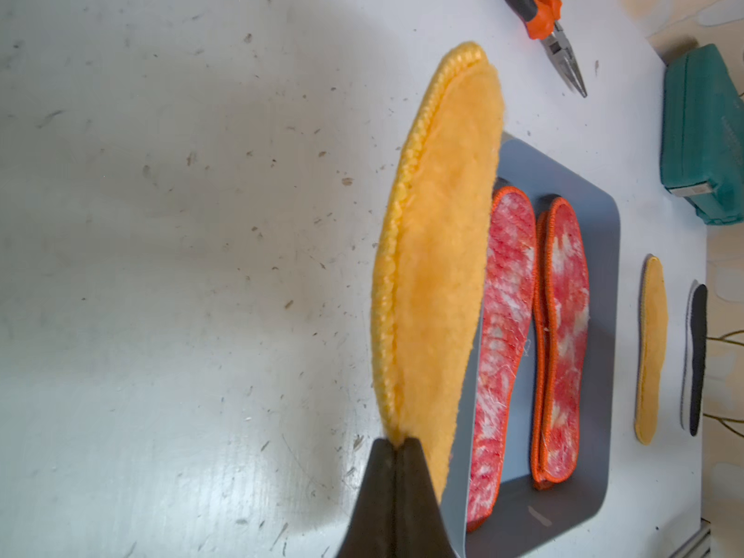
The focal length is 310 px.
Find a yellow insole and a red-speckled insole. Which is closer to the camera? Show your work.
Yellow insole: pixel (433, 239), depth ≈ 9.7 cm
Red-speckled insole: pixel (511, 272), depth ≈ 24.3 cm
Compare the depths: 9.7 < 24.3
Closer to the camera: yellow insole
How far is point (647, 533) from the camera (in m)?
0.428
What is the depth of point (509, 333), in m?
0.240
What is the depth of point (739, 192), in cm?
51.1
